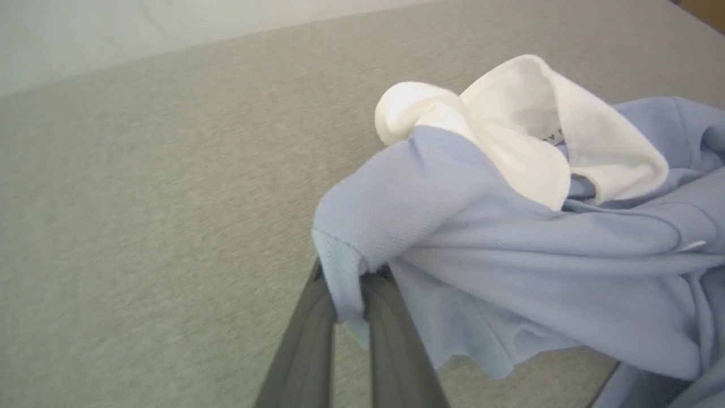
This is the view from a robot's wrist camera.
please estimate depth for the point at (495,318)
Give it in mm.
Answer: I'd say 133 mm.
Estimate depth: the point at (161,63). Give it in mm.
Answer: It's 268 mm away.
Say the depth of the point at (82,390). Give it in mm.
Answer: It's 130 mm away.
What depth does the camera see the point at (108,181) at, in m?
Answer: The point at (108,181) sits about 0.189 m away.
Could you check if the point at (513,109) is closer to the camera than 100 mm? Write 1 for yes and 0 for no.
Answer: 0
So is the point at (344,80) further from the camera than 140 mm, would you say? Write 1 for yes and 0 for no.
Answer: 1
